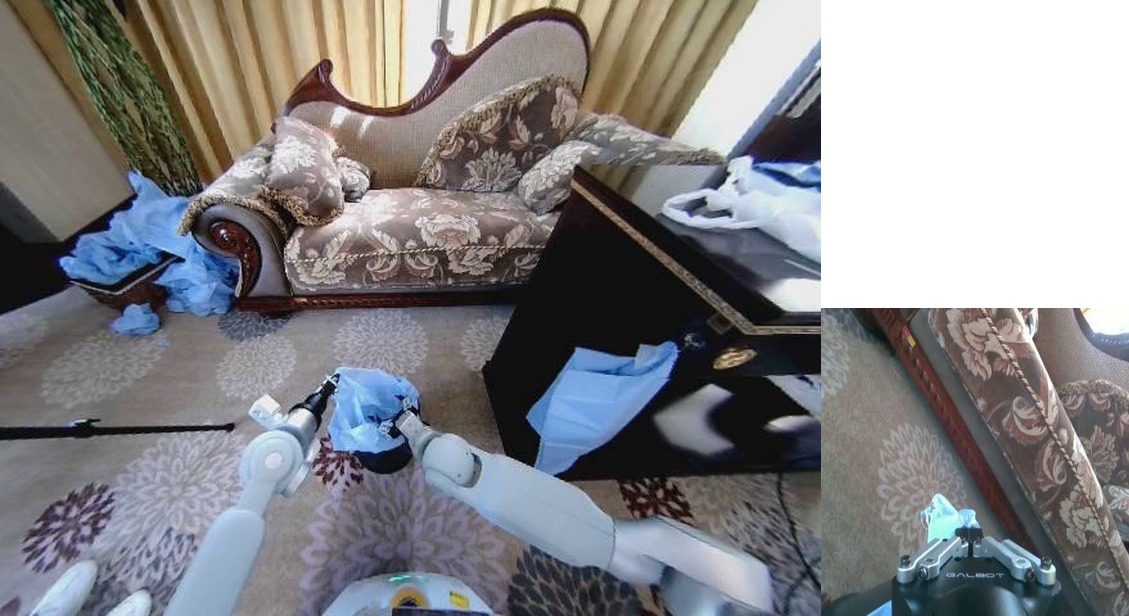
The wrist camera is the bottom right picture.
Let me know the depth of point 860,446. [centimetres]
58.8 cm
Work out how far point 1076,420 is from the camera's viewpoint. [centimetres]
123.1 cm
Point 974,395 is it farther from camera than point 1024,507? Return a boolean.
false
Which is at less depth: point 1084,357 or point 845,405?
point 845,405
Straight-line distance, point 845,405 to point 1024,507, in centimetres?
72.1 cm
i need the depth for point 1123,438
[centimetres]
130.3 cm
